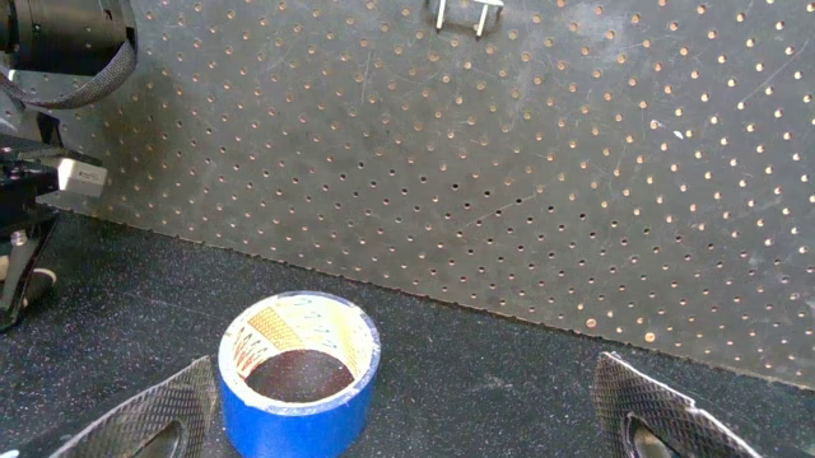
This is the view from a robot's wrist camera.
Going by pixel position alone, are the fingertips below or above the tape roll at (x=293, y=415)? above
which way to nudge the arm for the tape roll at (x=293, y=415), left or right left
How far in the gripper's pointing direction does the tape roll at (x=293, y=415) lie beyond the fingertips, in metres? 0.06
